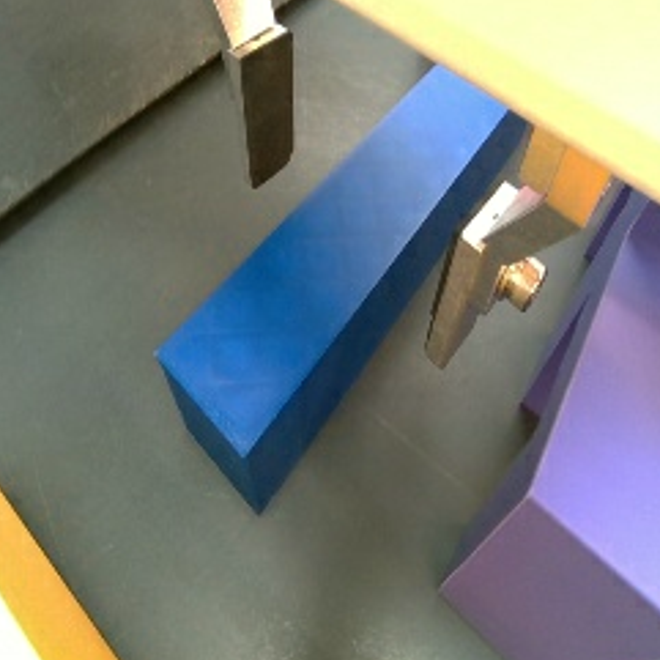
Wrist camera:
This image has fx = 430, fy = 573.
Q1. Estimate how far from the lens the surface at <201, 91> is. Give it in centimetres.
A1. 24.4 cm

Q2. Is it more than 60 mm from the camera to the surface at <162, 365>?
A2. yes

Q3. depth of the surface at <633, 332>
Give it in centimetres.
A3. 9.2 cm

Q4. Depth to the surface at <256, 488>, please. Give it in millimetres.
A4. 125 mm

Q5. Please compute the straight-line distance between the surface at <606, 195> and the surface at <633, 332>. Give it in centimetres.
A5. 15.3 cm

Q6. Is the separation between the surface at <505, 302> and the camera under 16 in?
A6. yes

